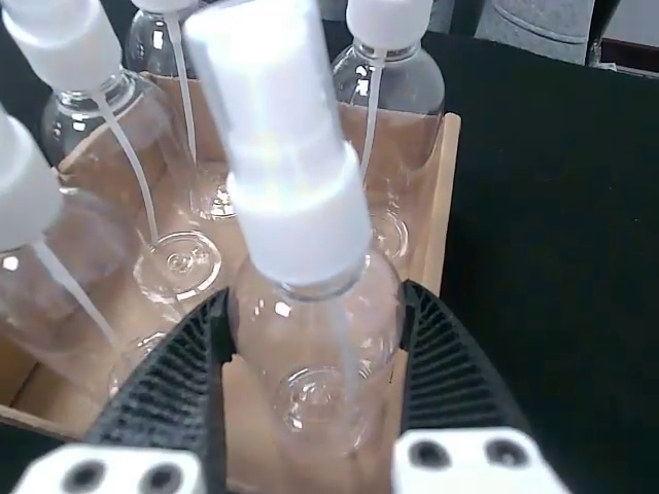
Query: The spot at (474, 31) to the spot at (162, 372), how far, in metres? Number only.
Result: 0.472
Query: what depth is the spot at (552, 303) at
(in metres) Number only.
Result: 0.199
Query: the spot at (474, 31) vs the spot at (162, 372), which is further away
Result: spot at (474, 31)
